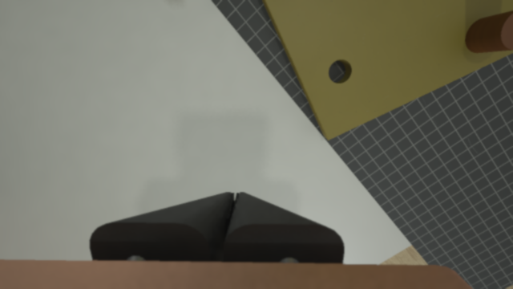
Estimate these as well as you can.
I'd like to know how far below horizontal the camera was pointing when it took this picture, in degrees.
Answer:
72°.
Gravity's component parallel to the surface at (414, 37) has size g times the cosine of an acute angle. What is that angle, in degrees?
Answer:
90°.
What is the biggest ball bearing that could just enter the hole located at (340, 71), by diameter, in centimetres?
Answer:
1.4 centimetres.
